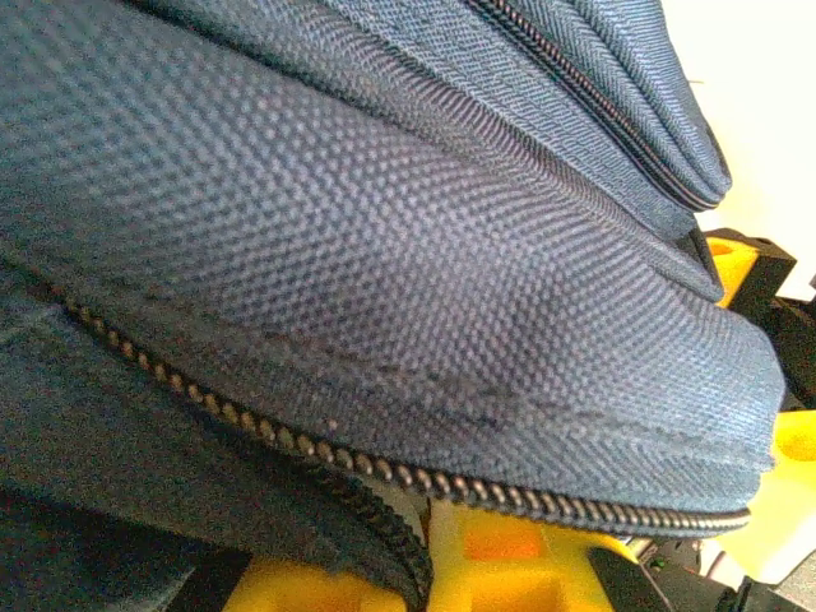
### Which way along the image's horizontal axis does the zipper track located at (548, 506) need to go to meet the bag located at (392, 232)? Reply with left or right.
left

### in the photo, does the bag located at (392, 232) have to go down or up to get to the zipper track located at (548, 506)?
down

